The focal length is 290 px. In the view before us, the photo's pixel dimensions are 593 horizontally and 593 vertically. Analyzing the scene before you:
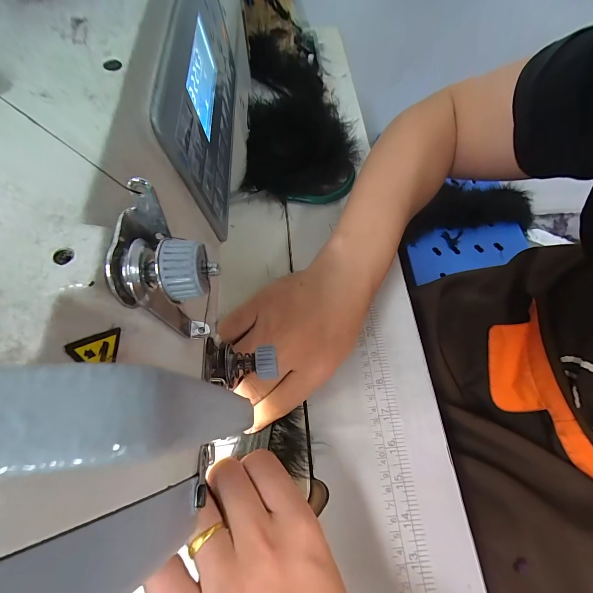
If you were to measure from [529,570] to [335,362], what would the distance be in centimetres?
28.1

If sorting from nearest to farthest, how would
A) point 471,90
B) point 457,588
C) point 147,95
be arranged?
point 147,95, point 457,588, point 471,90

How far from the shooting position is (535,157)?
26.2cm

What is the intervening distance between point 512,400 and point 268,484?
328 mm

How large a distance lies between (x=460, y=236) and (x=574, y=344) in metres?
0.391

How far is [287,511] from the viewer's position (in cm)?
16.5

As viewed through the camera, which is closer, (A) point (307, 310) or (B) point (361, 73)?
(A) point (307, 310)

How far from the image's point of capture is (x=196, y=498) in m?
0.111

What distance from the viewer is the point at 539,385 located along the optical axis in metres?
0.323

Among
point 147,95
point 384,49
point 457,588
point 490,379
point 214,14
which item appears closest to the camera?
point 147,95

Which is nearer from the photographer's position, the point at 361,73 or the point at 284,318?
the point at 284,318

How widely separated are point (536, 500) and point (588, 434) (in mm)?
81

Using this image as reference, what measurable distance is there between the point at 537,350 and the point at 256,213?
35.8 centimetres

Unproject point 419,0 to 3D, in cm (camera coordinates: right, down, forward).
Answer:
(22.7, -54.3, 53.3)

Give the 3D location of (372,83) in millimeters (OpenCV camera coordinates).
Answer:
(169, -476, 649)

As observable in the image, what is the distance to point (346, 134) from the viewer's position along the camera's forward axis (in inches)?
13.28

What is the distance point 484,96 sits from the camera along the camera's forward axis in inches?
10.54

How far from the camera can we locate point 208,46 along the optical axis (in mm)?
156

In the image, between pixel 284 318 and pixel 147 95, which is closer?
pixel 147 95

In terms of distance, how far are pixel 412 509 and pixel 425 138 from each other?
32.3 cm

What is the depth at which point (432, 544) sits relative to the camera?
0.220m

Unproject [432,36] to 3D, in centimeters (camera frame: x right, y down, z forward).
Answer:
(30.6, -58.1, 65.0)

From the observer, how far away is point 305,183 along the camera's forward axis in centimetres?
34.2
